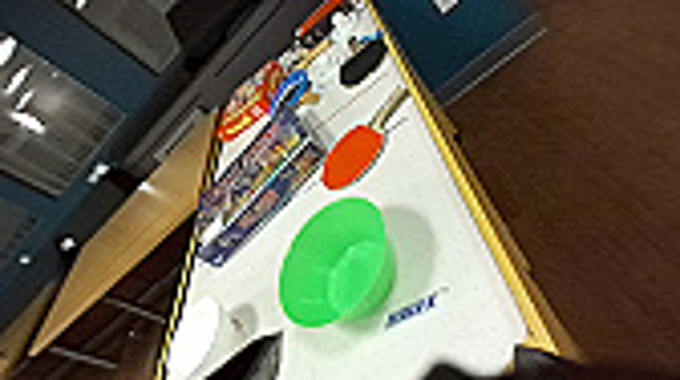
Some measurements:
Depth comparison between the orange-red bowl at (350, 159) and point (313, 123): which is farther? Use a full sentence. Given the orange-red bowl at (350, 159) and point (313, 123), the farther one from the lens is point (313, 123).
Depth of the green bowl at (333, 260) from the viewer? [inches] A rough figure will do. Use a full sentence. Relative to the camera, the green bowl at (333, 260) sits at a depth of 24 in.
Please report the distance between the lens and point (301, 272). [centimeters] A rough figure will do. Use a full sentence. The z-distance from the camera to point (301, 272) is 58 cm.
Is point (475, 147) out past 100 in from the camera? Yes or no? no
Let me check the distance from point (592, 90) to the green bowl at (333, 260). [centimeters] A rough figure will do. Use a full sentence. From point (592, 90) to the green bowl at (333, 260) it is 132 cm.
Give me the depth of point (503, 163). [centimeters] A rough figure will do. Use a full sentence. The depth of point (503, 163) is 146 cm.
